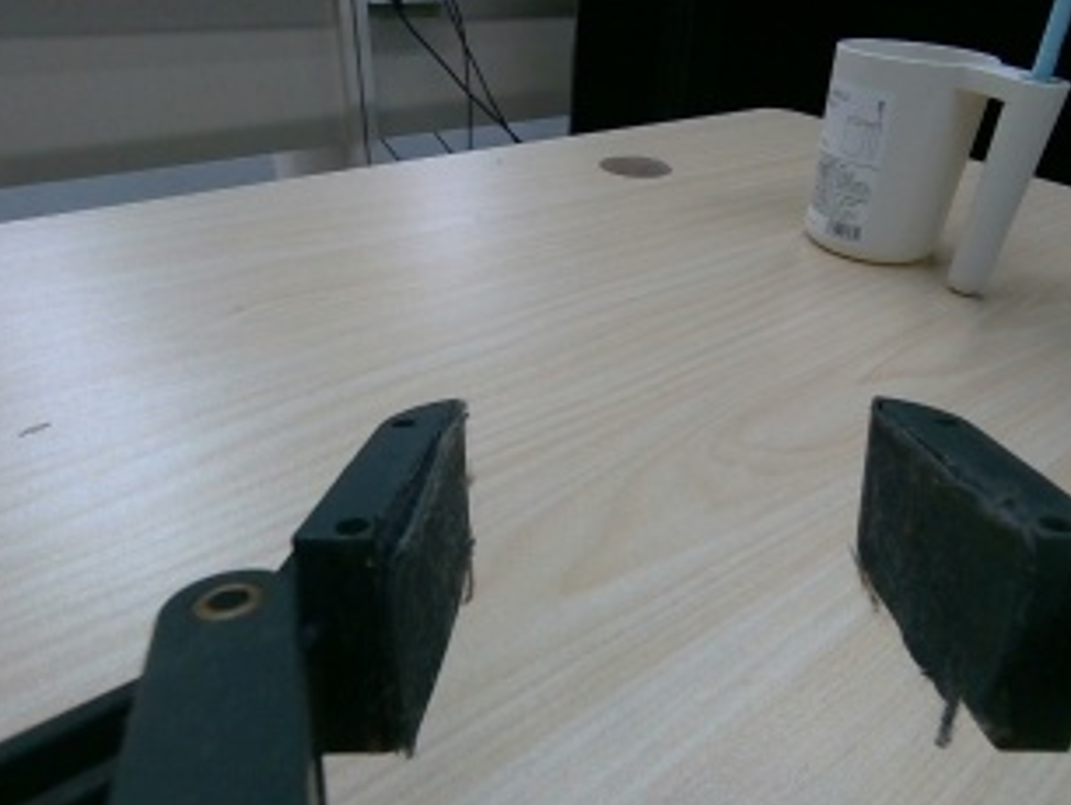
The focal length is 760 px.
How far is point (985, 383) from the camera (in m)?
0.297
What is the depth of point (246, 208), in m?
0.400
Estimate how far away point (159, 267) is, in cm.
33.2
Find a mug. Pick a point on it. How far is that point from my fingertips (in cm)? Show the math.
Where the fingertips would meet: at (670, 449), depth ≈ 11.4 cm
Mug: at (887, 145), depth ≈ 35.5 cm
Ahead = object depth - fingertip depth = 35.5 - 11.4 = 24.1 cm
Right of the fingertips ≈ 12.2 cm
Down from the fingertips ≈ -12.7 cm
Distance = √(ahead² + right² + down²) = √(24.1² + 12.2² + (-12.7)²) = 29.8 cm
